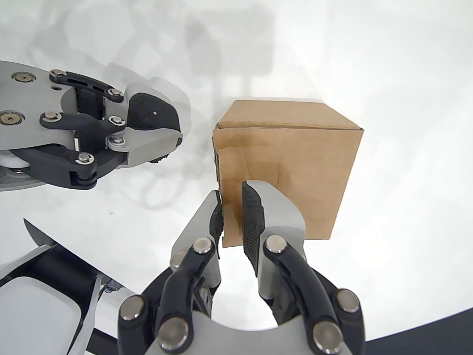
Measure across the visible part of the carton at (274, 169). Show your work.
Real span ≈ 8.1 cm
Opposite edges: (217, 174), (353, 164)
Span in the image = sqrt((353 - 217)^2 + (174 - 164)^2) = 136 px
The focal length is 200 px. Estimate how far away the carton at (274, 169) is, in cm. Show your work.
Distance = focal length * real span / span in the image = 200 * 8.1 / 136 = 11.9 cm
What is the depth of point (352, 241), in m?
0.259
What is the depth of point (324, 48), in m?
0.154
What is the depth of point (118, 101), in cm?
12.9
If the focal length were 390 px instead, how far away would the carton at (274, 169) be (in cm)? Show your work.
Distance = focal length * real span / span in the image = 390 * 8.1 / 136 = 23.2 cm
